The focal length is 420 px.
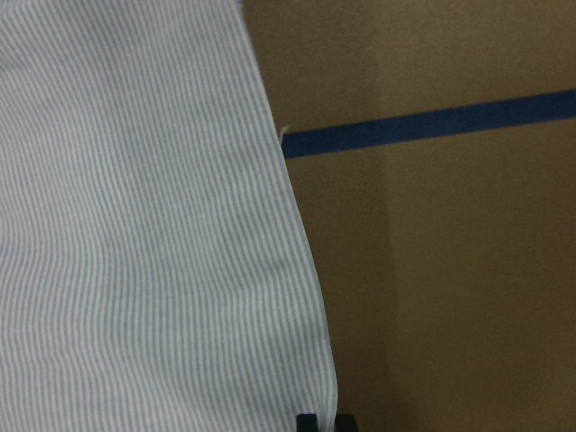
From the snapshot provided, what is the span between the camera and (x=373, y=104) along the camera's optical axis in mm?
160

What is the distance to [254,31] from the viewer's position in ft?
0.543

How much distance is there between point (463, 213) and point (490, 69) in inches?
2.12

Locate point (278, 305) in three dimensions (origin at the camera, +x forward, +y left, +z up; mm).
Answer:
(156, 4, -34)

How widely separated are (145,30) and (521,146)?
5.94 inches

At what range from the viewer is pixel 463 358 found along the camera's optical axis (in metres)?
0.162

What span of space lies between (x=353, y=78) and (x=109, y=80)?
0.321 ft

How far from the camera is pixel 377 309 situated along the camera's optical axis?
0.544ft

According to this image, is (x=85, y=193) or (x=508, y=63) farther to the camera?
(x=85, y=193)

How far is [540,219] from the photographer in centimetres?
15.4

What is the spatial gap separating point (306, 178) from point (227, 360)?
77 millimetres

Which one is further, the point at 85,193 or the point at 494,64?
the point at 85,193

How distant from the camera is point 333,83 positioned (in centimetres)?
16.2

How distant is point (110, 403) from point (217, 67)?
142mm

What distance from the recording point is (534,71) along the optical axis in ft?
0.494

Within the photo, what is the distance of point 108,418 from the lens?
0.557 feet

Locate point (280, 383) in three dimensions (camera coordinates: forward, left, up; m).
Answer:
(0.157, 0.003, -0.064)

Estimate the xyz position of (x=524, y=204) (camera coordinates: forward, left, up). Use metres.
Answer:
(0.155, -0.087, 0.004)

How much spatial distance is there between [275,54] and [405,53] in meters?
0.050

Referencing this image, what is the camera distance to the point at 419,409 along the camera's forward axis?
6.55 inches
